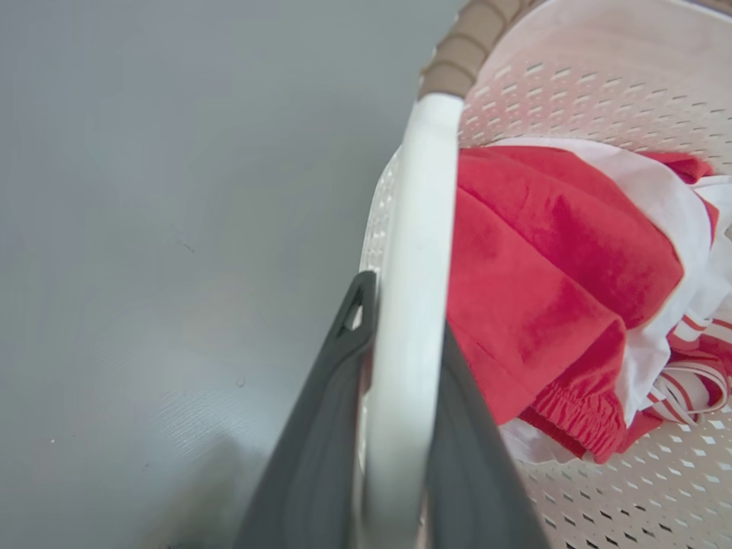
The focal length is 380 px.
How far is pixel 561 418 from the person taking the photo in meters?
0.155

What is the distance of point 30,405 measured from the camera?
206 mm

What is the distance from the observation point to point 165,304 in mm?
209

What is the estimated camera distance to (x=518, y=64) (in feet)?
0.396

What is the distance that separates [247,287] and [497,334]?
141 millimetres

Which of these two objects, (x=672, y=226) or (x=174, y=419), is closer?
(x=672, y=226)

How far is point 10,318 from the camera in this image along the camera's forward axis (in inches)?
7.75

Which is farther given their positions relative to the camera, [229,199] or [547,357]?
[229,199]

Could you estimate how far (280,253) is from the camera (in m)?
0.213

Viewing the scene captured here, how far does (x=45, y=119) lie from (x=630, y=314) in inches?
11.75

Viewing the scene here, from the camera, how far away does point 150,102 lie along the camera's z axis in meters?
0.194

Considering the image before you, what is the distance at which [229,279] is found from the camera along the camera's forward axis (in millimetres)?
211

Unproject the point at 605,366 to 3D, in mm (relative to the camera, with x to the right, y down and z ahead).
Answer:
(94, 36, 142)

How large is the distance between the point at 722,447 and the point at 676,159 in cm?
16.1

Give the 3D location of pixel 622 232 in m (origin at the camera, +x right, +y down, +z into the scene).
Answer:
(0.103, -0.017, 0.143)

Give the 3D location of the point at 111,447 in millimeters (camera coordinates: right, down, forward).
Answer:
(-148, 101, 218)

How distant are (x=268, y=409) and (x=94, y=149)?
0.563ft

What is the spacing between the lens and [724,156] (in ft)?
0.573

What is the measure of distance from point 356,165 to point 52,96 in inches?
6.42

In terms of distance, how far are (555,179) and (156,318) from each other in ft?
0.693
